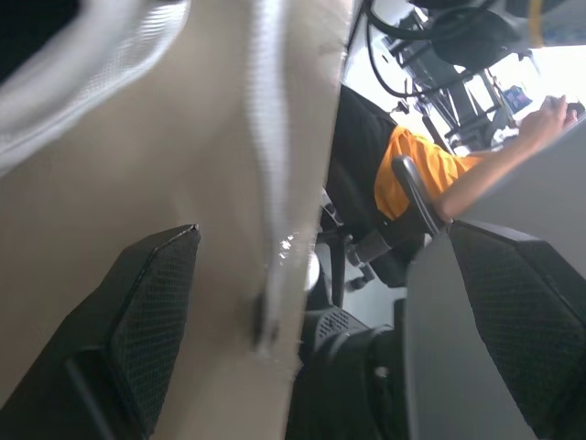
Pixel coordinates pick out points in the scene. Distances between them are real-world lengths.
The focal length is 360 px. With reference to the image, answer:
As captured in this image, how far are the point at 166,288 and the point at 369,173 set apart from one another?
0.892 metres

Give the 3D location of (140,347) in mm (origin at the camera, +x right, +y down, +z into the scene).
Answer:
(-29, 24, 66)

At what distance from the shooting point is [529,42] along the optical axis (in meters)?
0.252

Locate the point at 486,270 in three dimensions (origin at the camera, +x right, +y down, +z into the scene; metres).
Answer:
(0.045, 0.013, 0.086)

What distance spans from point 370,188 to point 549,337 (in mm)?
885

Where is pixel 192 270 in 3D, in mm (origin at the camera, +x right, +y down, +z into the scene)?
(-28, 14, 97)

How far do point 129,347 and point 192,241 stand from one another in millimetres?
40

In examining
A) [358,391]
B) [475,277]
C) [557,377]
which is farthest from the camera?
[358,391]

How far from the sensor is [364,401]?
237 millimetres

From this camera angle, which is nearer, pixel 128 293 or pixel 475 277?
pixel 128 293

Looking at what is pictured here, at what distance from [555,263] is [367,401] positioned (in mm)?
200

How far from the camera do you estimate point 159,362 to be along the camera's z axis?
0.073m

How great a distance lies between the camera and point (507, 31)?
249 millimetres

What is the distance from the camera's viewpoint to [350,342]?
0.280m

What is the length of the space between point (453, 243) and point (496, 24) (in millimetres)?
221

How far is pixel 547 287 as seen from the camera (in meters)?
0.066

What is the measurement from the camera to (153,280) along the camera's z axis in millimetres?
72

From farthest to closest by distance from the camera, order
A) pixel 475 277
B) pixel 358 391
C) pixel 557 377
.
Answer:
pixel 358 391, pixel 475 277, pixel 557 377

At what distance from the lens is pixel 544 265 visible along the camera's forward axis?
7.0cm

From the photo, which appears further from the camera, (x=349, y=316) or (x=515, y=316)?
(x=349, y=316)

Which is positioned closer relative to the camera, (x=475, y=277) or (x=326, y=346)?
(x=475, y=277)

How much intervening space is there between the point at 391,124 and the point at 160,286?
0.994m

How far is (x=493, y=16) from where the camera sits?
0.807ft
